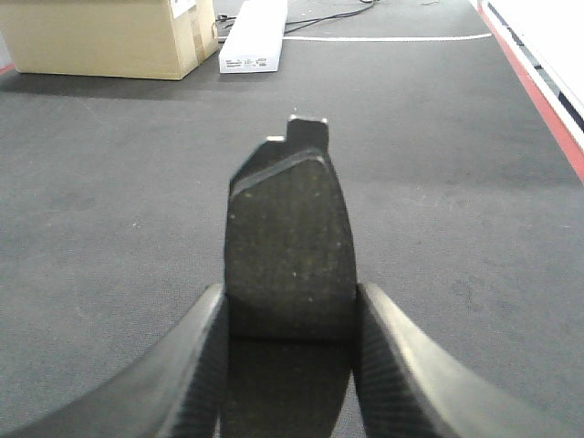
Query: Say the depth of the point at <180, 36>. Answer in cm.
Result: 103.1 centimetres
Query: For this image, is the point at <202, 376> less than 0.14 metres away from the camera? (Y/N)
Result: Y
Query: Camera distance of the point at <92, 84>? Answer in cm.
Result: 107.8 centimetres
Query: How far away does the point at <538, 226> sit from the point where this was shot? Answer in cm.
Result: 56.7 centimetres
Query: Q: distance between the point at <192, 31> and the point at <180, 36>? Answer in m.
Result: 0.070 metres
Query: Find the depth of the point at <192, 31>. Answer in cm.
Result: 108.9 centimetres
